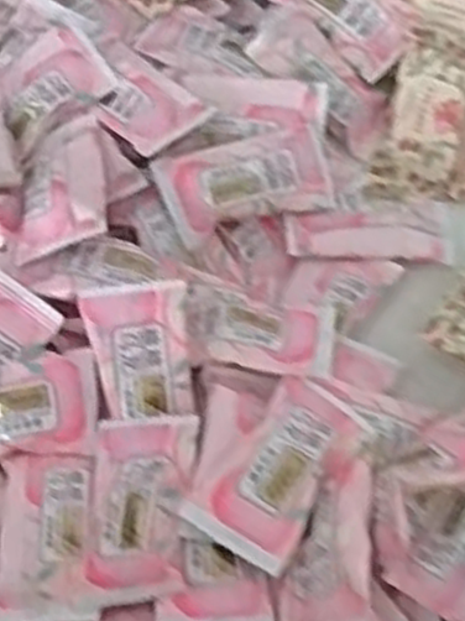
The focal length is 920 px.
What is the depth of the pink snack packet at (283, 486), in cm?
33.1
